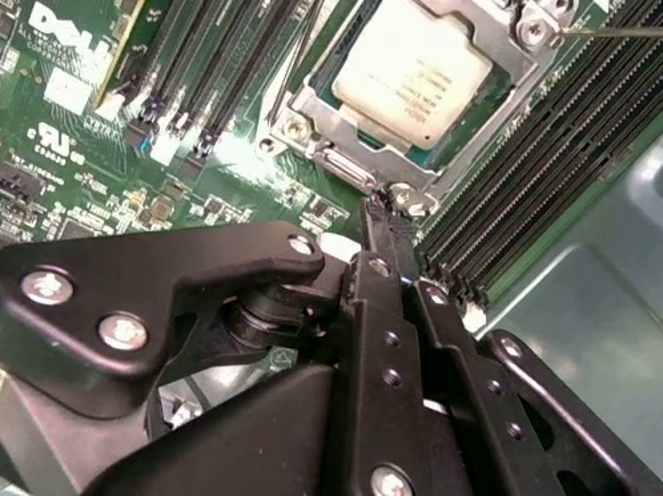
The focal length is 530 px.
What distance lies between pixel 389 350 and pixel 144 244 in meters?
0.045

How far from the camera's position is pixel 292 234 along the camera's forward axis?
11.7cm

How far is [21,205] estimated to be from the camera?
0.664ft

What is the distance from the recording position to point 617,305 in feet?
0.575

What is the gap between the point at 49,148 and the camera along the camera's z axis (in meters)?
0.192

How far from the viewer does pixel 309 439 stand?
73 millimetres

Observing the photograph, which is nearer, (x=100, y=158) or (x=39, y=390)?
(x=39, y=390)

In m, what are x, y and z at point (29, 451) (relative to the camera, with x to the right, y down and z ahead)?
(-0.038, 0.026, 0.065)

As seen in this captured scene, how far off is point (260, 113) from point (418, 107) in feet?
0.180

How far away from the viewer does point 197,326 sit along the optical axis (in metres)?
0.099

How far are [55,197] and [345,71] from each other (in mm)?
120

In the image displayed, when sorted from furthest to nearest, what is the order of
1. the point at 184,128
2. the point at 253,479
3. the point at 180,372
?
the point at 184,128 → the point at 180,372 → the point at 253,479

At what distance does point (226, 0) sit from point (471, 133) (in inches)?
3.71

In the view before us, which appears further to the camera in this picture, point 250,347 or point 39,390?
point 250,347

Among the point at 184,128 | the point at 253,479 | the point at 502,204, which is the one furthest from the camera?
the point at 502,204

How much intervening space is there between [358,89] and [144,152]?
0.081 m

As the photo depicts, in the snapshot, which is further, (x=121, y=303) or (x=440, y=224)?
(x=440, y=224)

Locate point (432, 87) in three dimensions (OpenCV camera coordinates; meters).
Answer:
(0.033, -0.053, 0.175)

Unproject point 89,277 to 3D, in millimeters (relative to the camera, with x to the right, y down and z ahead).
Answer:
(-35, 4, 76)

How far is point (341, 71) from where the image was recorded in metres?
0.172

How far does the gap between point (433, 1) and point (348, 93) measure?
0.038m

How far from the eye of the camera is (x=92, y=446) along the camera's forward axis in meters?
0.064

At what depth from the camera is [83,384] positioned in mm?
65
